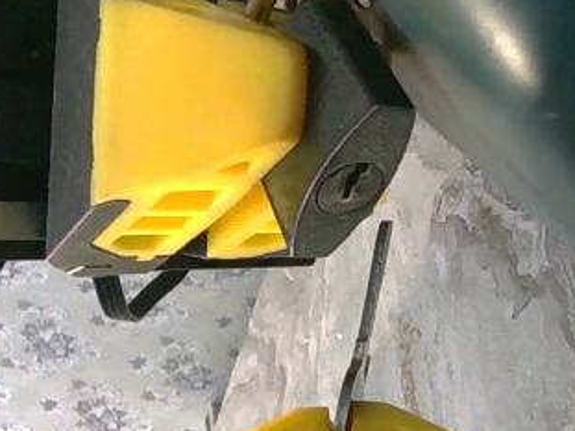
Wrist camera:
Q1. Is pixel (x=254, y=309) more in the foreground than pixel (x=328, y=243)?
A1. No

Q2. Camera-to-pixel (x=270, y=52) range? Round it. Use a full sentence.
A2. In camera coordinates, pixel (x=270, y=52) has a depth of 0.10 m.

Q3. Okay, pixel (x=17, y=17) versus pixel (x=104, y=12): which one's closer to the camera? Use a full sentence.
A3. Of pixel (x=17, y=17) and pixel (x=104, y=12), the one in front from the camera's view is pixel (x=104, y=12).

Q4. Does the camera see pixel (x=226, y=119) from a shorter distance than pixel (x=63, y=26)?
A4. Yes

